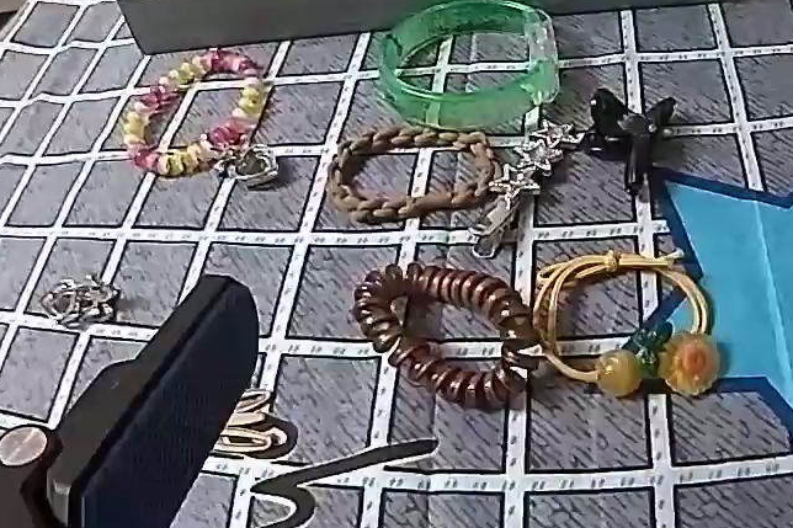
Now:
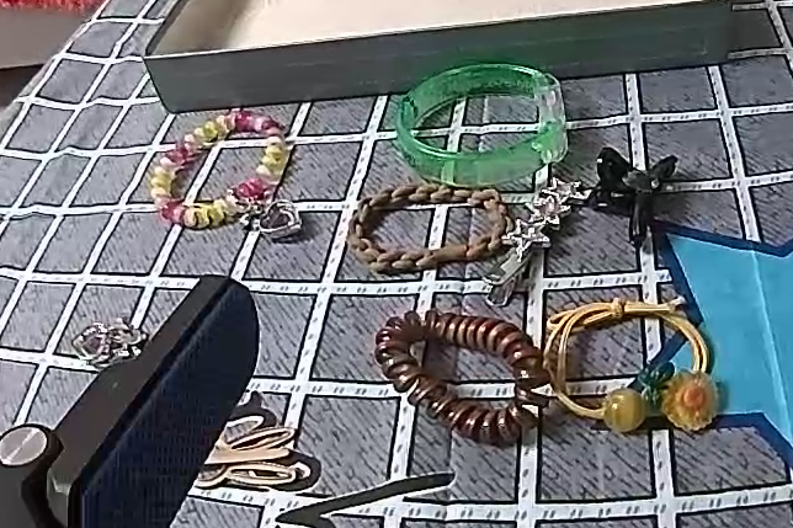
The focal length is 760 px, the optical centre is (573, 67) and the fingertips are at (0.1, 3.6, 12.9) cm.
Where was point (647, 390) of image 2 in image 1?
[643, 352]
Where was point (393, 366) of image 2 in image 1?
[373, 324]
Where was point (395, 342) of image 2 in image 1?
[376, 299]
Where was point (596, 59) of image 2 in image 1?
out of view
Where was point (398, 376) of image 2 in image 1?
[378, 334]
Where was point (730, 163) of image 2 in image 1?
[732, 106]
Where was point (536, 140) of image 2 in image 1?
[526, 81]
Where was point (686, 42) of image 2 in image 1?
out of view
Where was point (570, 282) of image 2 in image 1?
[562, 232]
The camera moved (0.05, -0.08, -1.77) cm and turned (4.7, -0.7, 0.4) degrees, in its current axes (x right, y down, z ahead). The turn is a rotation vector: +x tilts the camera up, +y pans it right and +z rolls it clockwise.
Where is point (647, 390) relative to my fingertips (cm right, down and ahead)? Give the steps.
Same point in image 1: (643, 352)
Lens distortion: too large to triangulate
Estimated depth ≈ 21.0 cm
Right of the camera ≈ 2.2 cm
Down from the camera ≈ 9.6 cm
Offset = (right, down, depth) - fingertips = (2.2, 9.6, 21.0) - (0.1, 3.6, 12.9) = (2.1, 6.0, 8.1) cm
Between the fingers? no
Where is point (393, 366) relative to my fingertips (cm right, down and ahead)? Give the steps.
Same point in image 1: (373, 324)
Lens distortion: too large to triangulate
Estimated depth ≈ 22.1 cm
Right of the camera ≈ -5.6 cm
Down from the camera ≈ 9.4 cm
Offset = (right, down, depth) - fingertips = (-5.6, 9.4, 22.1) - (0.1, 3.6, 12.9) = (-5.7, 5.8, 9.2) cm
Between the fingers? no
